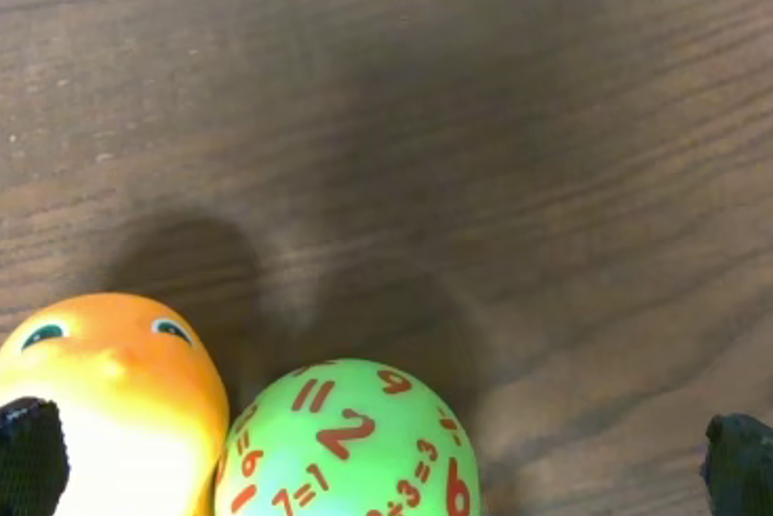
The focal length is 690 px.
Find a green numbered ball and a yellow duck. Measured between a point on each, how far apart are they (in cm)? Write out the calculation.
Green numbered ball: at (346, 500), depth ≈ 14.4 cm
Yellow duck: at (106, 354), depth ≈ 15.6 cm
Offset across the image ≈ 6.2 cm
Depth offset = 15.6 - 14.4 = 1.2 cm
Straight-line distance = √(offset across the image² + depth offset²) = √(6.2² + 1.2²) = 6.3 cm
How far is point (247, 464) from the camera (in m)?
0.156
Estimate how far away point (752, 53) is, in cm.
23.9
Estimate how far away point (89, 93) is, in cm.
23.8
